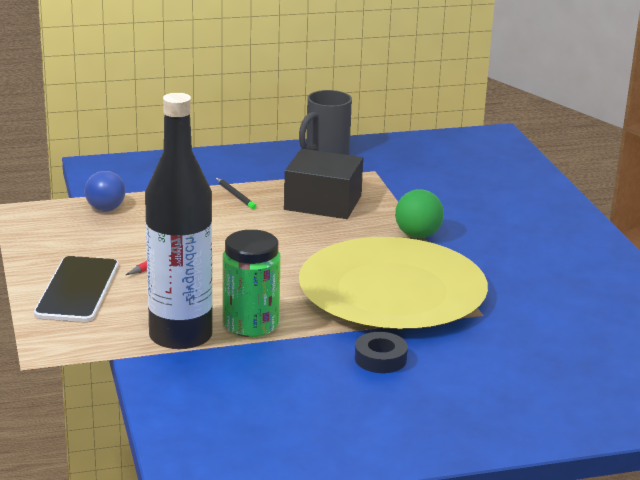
- Estimate the true distance between the roll of tape seen at <379, 360> and the ball seen at <419, 213>. Answer in m.
- 0.33 metres
- What's the ball seen at <419, 213>'s width? Answer in m.
- 0.06 metres
- The pen seen at <237, 194> vs the roll of tape seen at <379, 360>, which is nearer the lens?
- the roll of tape
- how wide is the roll of tape seen at <379, 360>, more than 0.04 metres? True or false?
- true
